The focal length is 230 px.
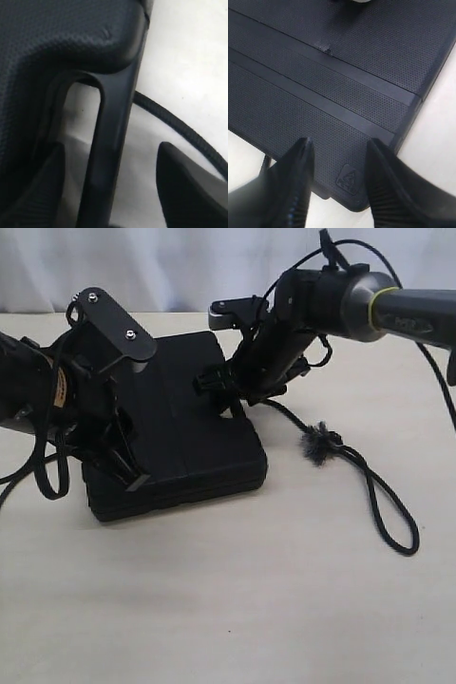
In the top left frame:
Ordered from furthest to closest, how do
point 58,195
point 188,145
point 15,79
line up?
1. point 188,145
2. point 58,195
3. point 15,79

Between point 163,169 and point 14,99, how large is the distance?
0.224 feet

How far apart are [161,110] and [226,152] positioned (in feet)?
0.14

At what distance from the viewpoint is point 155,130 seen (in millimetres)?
135

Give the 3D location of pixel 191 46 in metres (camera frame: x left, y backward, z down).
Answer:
(-0.044, -0.136, -0.039)

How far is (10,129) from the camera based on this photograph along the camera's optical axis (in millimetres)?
82

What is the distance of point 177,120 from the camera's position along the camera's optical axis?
0.13 meters

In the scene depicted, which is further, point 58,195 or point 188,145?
point 188,145

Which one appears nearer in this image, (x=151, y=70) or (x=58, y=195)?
(x=58, y=195)

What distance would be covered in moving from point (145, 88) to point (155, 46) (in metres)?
0.03

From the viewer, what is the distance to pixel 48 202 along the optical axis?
88 mm

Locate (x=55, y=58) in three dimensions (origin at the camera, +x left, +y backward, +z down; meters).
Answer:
(0.021, -0.081, -0.020)

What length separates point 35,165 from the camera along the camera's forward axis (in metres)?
0.09

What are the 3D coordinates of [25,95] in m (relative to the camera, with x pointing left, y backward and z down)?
(0.032, -0.083, -0.007)

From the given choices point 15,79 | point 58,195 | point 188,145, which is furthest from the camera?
point 188,145

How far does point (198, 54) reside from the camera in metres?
0.14

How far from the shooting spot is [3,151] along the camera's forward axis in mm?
81

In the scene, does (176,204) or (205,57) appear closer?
(176,204)

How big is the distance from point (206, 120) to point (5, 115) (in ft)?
0.34

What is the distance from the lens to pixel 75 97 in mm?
138

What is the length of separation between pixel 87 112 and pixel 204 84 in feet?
0.23

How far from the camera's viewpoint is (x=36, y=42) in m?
0.08
